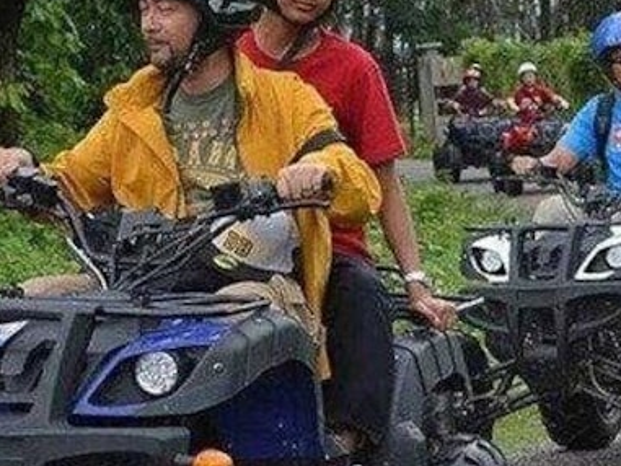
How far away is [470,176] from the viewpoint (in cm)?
4028

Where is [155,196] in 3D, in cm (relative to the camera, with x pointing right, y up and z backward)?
(-40, 9, -615)

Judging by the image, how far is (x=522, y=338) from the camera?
416 inches

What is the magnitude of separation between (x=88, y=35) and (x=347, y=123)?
2096 centimetres

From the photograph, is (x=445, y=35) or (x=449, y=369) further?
(x=445, y=35)

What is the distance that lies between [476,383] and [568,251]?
4.24 ft

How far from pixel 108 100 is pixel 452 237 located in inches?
644

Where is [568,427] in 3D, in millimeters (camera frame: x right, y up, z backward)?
(1261, -954, -11681)

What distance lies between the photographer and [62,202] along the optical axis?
5918 mm

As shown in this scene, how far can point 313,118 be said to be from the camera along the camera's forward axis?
6.16 metres

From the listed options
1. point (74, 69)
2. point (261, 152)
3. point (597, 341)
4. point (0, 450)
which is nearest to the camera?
point (0, 450)

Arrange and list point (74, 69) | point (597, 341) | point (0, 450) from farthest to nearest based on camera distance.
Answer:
point (74, 69)
point (597, 341)
point (0, 450)

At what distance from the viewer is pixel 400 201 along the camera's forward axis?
22.9ft

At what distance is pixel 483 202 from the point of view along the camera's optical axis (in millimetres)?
30800

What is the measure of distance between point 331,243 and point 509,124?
3018 cm

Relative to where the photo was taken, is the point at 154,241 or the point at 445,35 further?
the point at 445,35

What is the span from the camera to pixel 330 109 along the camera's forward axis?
21.0ft

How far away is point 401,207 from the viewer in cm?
700

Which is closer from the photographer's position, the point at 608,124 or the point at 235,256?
the point at 235,256

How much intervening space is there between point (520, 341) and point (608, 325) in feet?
1.30

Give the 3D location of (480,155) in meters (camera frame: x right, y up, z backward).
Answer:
(2.61, 1.19, -36.78)

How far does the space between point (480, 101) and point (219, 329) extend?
108 feet

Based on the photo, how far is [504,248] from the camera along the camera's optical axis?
10.8 m
